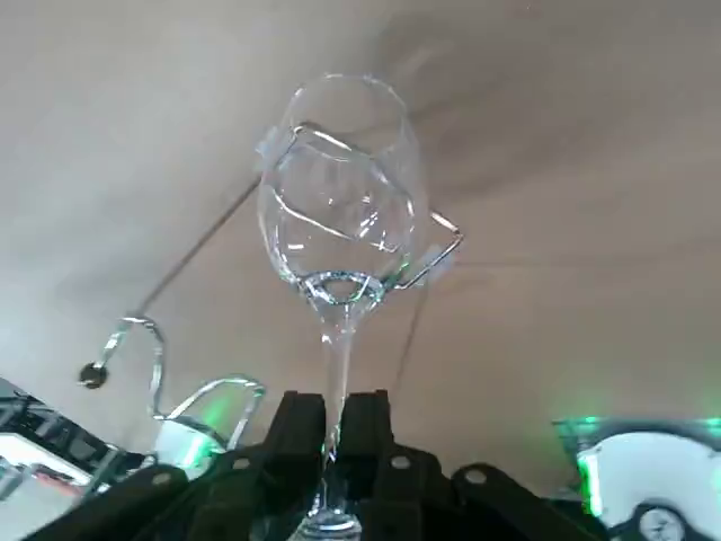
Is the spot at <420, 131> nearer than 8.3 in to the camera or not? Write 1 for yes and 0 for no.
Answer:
0
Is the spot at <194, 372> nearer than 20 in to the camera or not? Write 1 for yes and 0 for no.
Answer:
0
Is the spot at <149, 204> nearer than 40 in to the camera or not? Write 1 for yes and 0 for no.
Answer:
1
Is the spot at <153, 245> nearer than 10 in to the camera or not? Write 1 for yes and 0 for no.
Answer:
0
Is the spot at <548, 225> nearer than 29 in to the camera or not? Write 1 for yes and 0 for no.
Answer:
1
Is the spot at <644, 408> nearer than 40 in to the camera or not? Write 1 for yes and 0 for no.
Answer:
1
